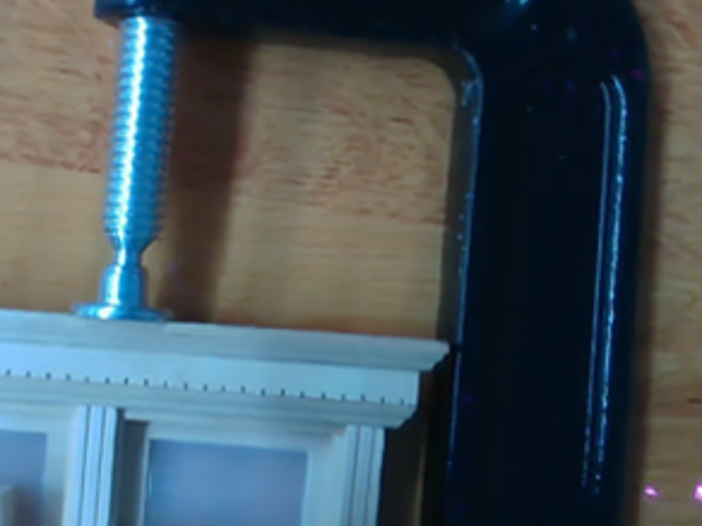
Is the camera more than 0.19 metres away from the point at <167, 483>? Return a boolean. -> true
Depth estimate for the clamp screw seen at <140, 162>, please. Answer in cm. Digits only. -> 24.6
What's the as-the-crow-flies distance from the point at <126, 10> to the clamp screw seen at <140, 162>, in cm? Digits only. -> 3.4
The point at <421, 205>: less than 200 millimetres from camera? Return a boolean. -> false
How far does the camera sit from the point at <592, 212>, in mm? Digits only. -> 272
